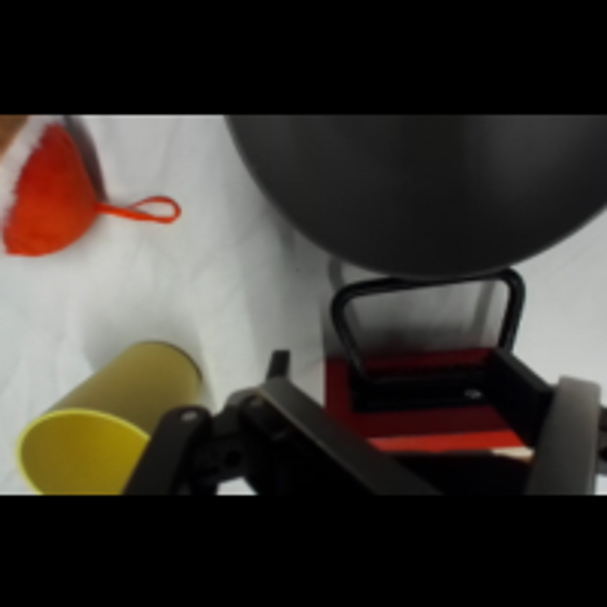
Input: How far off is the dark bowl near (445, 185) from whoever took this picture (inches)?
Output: The estimated depth of the dark bowl near (445, 185) from the camera is 7.7 in.
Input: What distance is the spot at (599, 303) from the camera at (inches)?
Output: The depth of the spot at (599, 303) is 9.0 in.
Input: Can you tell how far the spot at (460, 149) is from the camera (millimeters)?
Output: The camera is separated from the spot at (460, 149) by 191 mm.
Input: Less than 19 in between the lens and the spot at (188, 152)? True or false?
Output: True
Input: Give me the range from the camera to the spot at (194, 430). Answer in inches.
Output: The distance between the lens and the spot at (194, 430) is 3.7 in.
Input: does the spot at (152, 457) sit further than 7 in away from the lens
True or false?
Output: False
